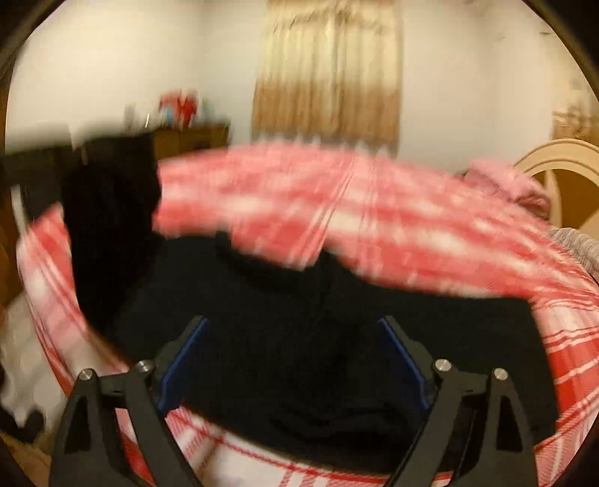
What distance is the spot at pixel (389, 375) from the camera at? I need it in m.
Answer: Estimated at 0.118 m.
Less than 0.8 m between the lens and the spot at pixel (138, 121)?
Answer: no
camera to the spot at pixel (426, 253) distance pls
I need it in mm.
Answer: 259 mm from the camera.
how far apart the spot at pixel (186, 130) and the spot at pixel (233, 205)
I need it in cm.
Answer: Straight line: 191.1 cm.
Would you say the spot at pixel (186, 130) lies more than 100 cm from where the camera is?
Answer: yes
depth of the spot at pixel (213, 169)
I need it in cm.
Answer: It's roughly 56.3 cm from the lens.
